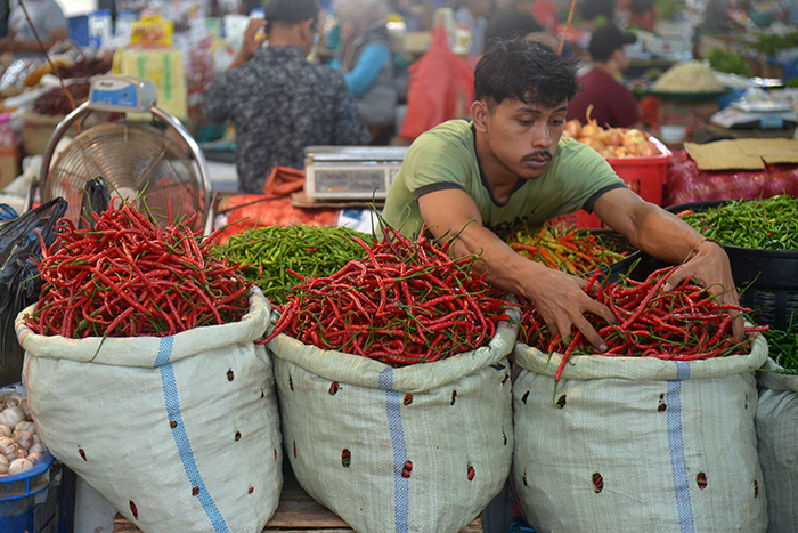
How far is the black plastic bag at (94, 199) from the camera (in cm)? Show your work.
Edge pixels: (99, 176), (91, 226)
Physical size ≈ 15.9 cm
Size in pixels = √((99 − 91)² + (226 − 176)²) = 51 px
Focal length ≈ 710 px
Depth = focal length × physical size ÷ size in pixels = 710 × 15.9 ÷ 51 = 221.4 cm
